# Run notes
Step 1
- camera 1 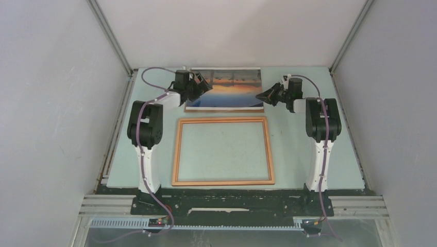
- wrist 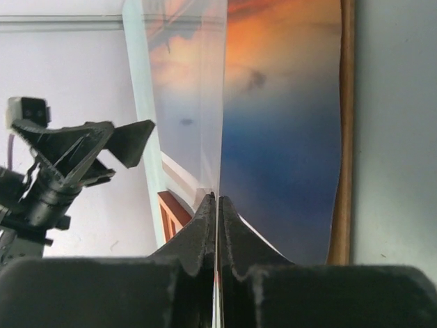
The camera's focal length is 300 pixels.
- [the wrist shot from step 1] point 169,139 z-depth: 16.7 inches.
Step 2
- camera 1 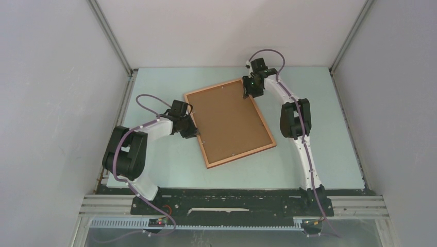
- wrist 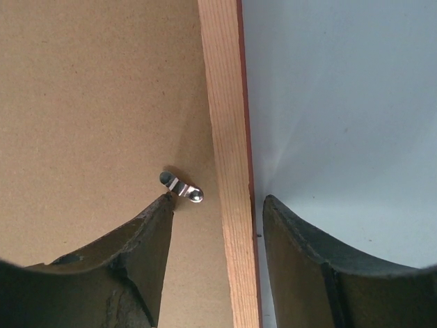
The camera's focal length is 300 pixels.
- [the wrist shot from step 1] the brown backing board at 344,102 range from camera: 4.6 inches.
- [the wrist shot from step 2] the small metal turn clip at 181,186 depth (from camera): 5.9 inches.
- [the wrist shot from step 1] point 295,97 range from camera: 5.6 inches.
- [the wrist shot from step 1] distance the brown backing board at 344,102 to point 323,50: 0.9 inches.
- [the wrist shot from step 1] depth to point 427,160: 3.7 inches.
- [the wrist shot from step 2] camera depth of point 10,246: 7.7 inches.
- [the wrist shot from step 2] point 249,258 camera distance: 5.7 inches.
